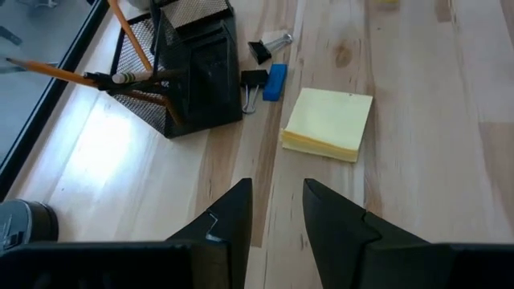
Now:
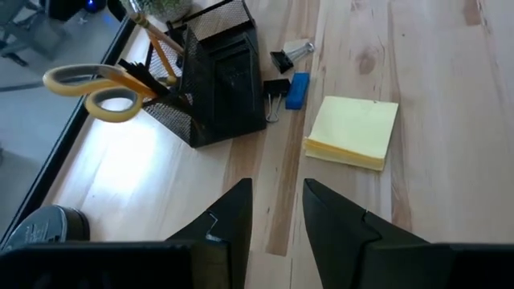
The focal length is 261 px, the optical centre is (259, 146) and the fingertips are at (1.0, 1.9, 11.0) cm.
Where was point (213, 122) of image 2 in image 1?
[189, 112]
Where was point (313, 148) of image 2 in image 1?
[290, 140]
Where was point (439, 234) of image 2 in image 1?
[410, 224]
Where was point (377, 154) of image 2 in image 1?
[352, 146]
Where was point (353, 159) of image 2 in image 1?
[329, 151]
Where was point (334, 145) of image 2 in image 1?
[311, 137]
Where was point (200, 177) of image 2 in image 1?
[175, 168]
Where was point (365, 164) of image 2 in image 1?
[340, 156]
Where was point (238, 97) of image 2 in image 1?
[215, 87]
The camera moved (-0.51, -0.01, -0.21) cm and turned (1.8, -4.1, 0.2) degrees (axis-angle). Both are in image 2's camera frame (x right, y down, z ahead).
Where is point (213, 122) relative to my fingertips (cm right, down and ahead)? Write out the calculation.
In image 1: (189, 112)
Lens distortion: small
Corrected for the turn = (189, 112) rotated by (-1.8, 4.1, -0.2) degrees = (209, 121)
Shift in x = 209 - 213 = -4 px, too small to triangulate
Estimated depth ~ 30.7 cm
Right of the camera = (x - centre x) * depth / focal length = (213 - 259) * 30.7 / 261 = -5.4 cm
Down from the camera = (y - centre y) * depth / focal length = (122 - 146) * 30.7 / 261 = -2.8 cm
From the fingertips = (right, down, depth) - fingertips = (-5.4, -2.8, 30.7) - (1.0, 1.9, 11.0) = (-6.4, -4.7, 19.7) cm
Between the fingers? no
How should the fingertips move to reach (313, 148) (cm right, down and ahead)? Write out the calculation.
In image 1: (290, 140)
Lens distortion: small
Corrected for the turn = (290, 140) rotated by (-1.8, 4.1, -0.2) degrees = (309, 148)
Shift in x = 309 - 313 = -4 px, too small to triangulate
Estimated depth ~ 26.7 cm
Right of the camera = (x - centre x) * depth / focal length = (313 - 259) * 26.7 / 261 = 5.5 cm
Down from the camera = (y - centre y) * depth / focal length = (148 - 146) * 26.7 / 261 = 0.2 cm
From the fingertips = (right, down, depth) - fingertips = (5.5, 0.2, 26.7) - (1.0, 1.9, 11.0) = (4.5, -1.7, 15.7) cm
Between the fingers? no
